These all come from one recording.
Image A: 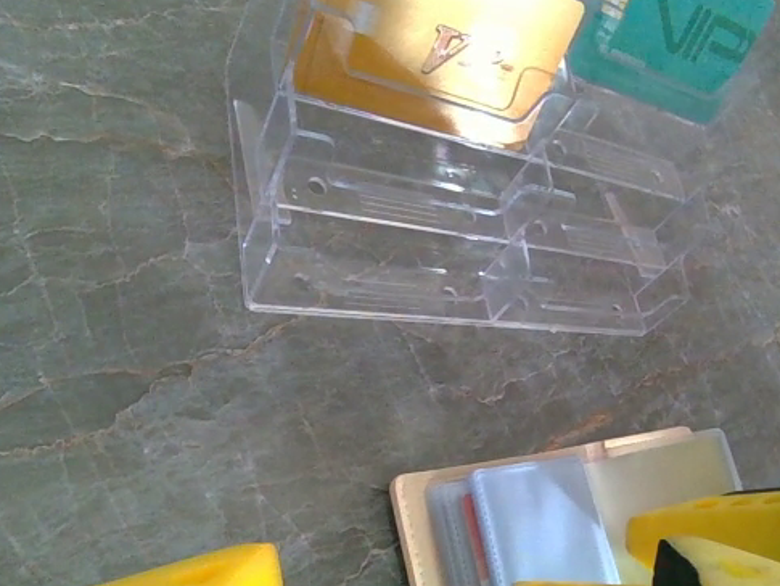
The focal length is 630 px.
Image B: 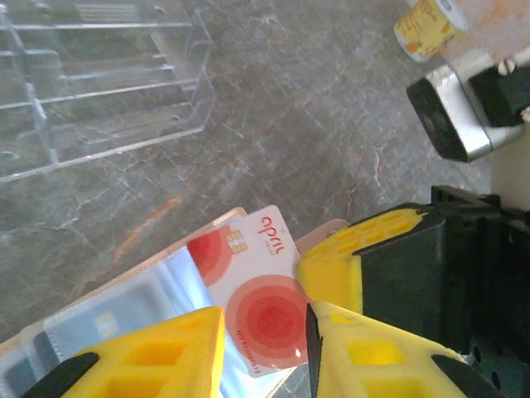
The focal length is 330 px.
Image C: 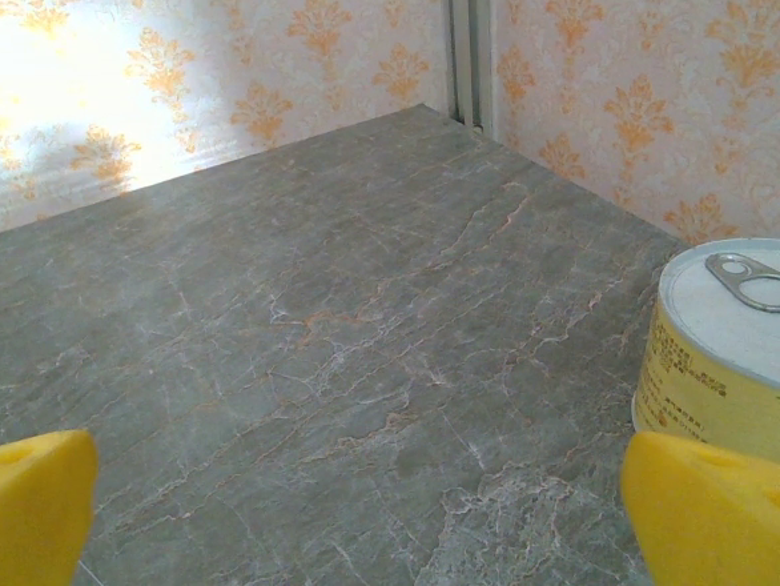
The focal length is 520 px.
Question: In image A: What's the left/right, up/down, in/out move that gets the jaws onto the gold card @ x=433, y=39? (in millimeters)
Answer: left: 11 millimetres, up: 70 millimetres, forward: 149 millimetres

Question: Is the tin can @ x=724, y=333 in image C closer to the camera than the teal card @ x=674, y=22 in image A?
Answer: yes

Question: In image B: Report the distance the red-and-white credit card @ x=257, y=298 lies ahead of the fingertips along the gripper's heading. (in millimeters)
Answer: 59 millimetres

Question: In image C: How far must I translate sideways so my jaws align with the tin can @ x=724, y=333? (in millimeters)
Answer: right: 109 millimetres

